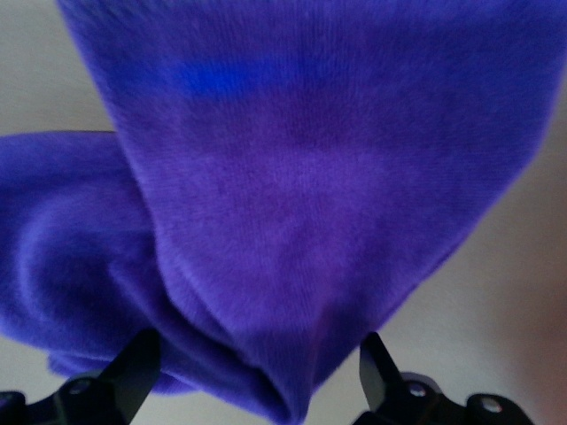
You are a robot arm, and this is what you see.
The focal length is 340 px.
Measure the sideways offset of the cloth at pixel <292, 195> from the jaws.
Right 1.3 centimeters
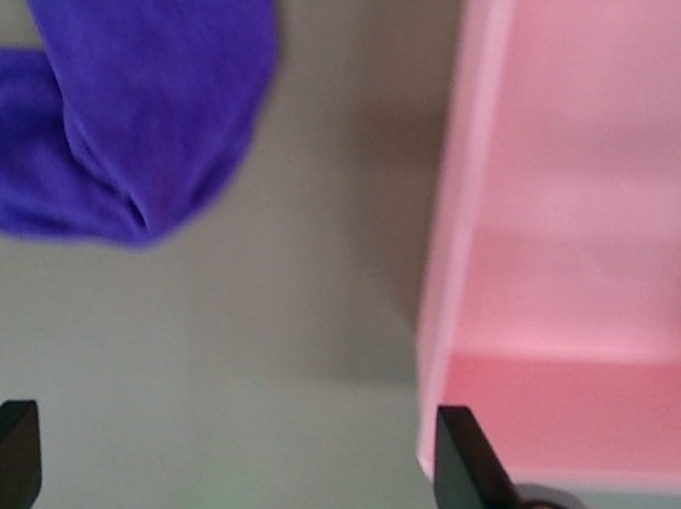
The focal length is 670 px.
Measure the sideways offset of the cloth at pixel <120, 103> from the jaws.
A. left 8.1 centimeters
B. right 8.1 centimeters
A. left 8.1 centimeters
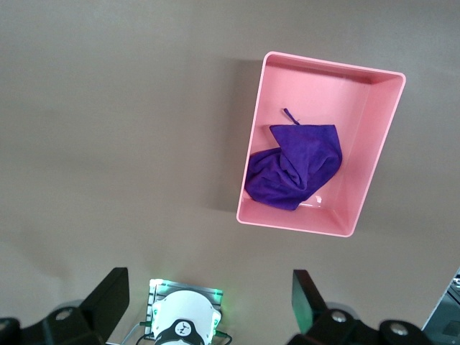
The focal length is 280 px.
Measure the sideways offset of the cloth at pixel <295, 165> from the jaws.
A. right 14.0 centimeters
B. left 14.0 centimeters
A. right 14.0 centimeters
